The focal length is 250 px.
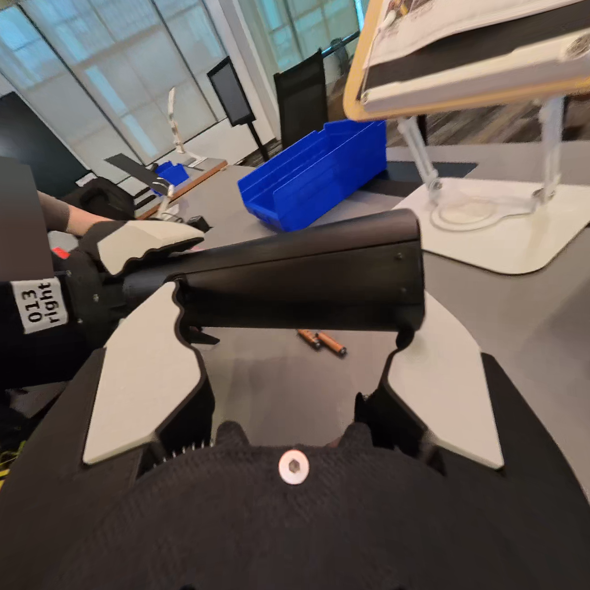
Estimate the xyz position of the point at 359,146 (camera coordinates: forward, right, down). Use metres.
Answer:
(0.480, 0.126, -0.288)

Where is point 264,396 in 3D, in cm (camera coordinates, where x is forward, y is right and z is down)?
(28.3, -3.5, 11.6)

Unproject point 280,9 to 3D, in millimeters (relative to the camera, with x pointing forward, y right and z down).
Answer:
(4080, -241, -4698)

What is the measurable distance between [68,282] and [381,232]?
24.3 centimetres

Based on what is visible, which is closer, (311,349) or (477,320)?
(477,320)

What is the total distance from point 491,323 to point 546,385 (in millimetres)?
64

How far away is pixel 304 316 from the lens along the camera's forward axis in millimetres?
102

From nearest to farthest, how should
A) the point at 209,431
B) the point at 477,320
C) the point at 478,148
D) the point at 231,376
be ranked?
the point at 477,320 < the point at 209,431 < the point at 231,376 < the point at 478,148

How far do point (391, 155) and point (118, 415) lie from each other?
687 mm

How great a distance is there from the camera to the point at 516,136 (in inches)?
69.68

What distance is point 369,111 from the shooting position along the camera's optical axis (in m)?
0.312

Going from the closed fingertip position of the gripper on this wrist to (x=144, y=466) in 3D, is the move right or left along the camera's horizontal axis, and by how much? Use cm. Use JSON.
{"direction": "left", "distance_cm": 3.3}

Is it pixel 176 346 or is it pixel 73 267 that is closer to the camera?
pixel 176 346

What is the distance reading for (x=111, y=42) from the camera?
138.22 inches

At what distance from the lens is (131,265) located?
0.165 m

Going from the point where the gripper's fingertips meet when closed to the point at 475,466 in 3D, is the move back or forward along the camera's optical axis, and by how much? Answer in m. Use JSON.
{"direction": "back", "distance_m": 0.090}

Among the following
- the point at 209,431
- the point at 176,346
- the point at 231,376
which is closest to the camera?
the point at 176,346

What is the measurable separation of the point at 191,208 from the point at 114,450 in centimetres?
150.4

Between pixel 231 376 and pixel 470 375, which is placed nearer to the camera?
pixel 470 375

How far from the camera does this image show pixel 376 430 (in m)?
0.210

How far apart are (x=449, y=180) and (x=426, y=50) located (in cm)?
21.4

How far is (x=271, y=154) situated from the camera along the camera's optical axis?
4.402 meters

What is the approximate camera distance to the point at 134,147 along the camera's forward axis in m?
4.102

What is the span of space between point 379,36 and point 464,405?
42.6 cm

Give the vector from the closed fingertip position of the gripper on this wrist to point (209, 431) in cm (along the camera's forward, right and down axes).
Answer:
(13.2, -9.6, 16.0)

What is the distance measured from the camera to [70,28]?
328.7cm

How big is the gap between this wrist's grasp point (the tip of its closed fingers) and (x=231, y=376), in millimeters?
228
